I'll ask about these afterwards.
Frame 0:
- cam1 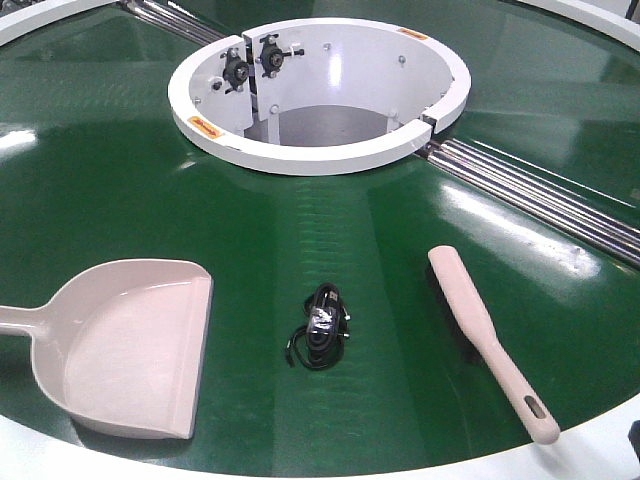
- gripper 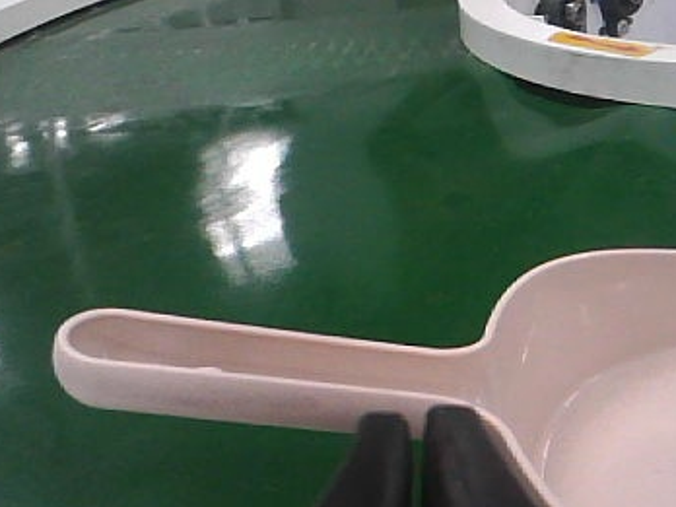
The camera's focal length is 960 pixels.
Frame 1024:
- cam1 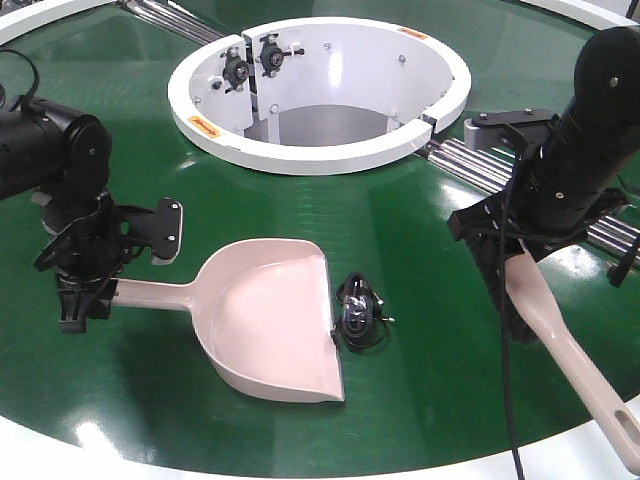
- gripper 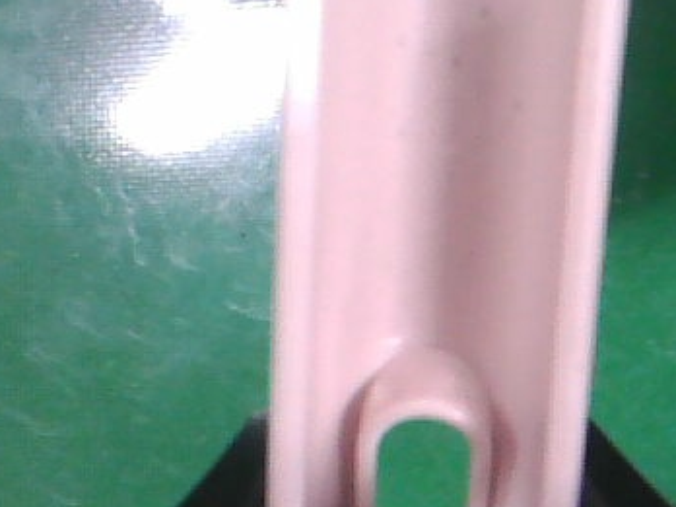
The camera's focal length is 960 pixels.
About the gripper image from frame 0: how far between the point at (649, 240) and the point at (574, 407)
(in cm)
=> 15.3 centimeters.
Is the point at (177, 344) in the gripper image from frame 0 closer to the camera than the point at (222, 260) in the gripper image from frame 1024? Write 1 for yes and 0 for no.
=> 0
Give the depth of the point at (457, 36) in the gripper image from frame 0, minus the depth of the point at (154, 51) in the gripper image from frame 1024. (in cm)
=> 70.9 centimeters.
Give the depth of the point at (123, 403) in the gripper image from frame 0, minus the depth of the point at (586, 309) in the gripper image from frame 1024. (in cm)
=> 17.1 centimeters.
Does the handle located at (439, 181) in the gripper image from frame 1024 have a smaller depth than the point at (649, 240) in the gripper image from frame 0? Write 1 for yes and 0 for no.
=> 1
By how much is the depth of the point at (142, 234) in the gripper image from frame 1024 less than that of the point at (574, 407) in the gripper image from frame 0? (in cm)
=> 17.7 centimeters.
